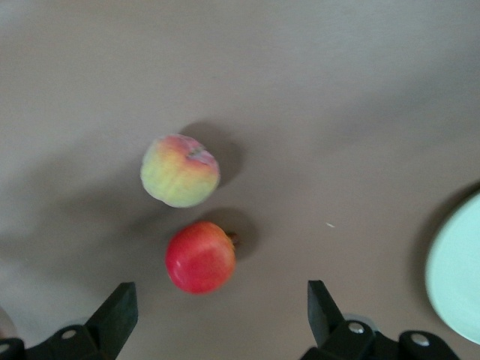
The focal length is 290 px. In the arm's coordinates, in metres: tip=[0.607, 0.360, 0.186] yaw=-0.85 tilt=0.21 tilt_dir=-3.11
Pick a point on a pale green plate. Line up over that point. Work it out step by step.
Pale green plate: pixel (452, 271)
Spot straight below the gripper: (252, 188)
Error right in the picture ≈ 0.233 m
Error up in the picture ≈ -0.093 m
Picture right, in the arm's axes = (cos(yaw), sin(yaw)) = (cos(-0.85), sin(-0.85)) = (0.660, -0.751)
Picture up, in the arm's axes = (-sin(yaw), cos(yaw)) = (0.751, 0.660)
Move = error right × picture right + error up × picture up = 0.233 × (0.660, -0.751) + (-0.093) × (0.751, 0.660) = (0.084, -0.236) m
Target = tip + move = (0.607, 0.360) + (0.084, -0.236) = (0.691, 0.124) m
Distance to move = √(0.084² + (-0.236)²) = 0.251 m
Lined up already (within 0.02 m)? 0.251 ≥ 0.02, so no
